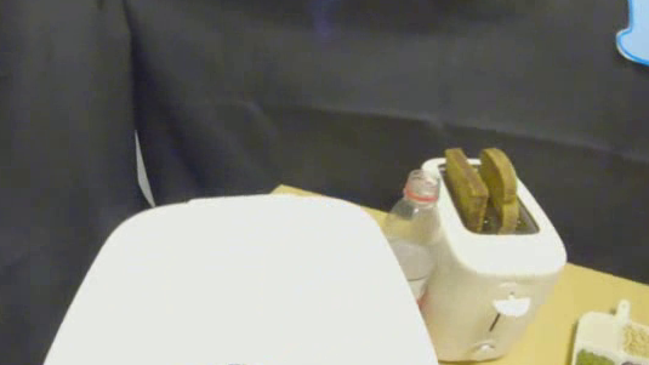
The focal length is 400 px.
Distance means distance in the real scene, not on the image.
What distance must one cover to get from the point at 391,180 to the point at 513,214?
0.331m

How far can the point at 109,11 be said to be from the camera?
2.235 feet

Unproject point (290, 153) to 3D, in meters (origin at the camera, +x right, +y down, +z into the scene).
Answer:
(-0.066, -0.065, 0.760)

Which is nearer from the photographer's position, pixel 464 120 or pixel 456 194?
pixel 456 194

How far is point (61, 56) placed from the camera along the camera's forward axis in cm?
60.7

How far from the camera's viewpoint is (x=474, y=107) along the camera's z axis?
23.89 inches

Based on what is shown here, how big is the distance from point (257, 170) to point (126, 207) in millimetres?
348

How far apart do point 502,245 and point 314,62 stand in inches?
18.57

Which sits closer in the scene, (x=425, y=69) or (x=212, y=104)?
(x=425, y=69)

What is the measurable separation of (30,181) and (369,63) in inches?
27.14

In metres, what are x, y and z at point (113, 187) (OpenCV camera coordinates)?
(-0.481, 0.008, 0.793)

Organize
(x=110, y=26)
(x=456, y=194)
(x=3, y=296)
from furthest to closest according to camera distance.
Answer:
(x=110, y=26) > (x=3, y=296) > (x=456, y=194)

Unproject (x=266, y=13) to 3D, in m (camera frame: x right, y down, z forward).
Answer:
(-0.088, -0.350, 0.641)

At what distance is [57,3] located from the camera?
56.3 cm

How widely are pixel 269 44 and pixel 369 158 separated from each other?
0.978ft

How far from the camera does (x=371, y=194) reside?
2.437ft

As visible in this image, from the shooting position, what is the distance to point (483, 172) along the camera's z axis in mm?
468

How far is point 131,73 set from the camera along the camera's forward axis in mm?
782

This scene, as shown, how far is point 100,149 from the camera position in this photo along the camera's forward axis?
29.29 inches

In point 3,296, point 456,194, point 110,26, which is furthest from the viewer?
point 110,26

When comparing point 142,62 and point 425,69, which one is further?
point 142,62

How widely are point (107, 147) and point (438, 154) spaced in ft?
2.261

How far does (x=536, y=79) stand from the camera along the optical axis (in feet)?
1.777
